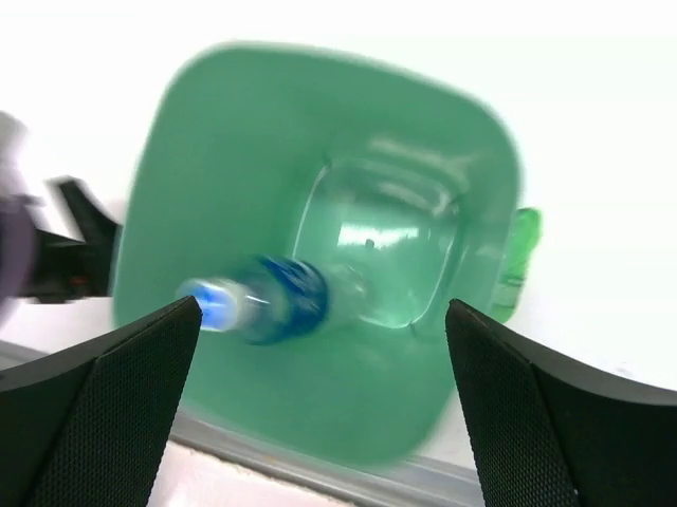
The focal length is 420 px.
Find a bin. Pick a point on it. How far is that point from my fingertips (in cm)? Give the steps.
Where the fingertips would meet: pixel (321, 306), depth ≈ 14.9 cm
Bin: pixel (318, 412), depth ≈ 25.8 cm
Ahead = object depth - fingertip depth = 25.8 - 14.9 = 10.9 cm
Right of the fingertips ≈ -0.6 cm
Down from the fingertips ≈ 7.9 cm
Distance = √(ahead² + right² + down²) = √(10.9² + (-0.6)² + 7.9²) = 13.5 cm
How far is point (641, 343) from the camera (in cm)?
40.8
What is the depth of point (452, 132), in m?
0.25
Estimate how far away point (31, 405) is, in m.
0.07
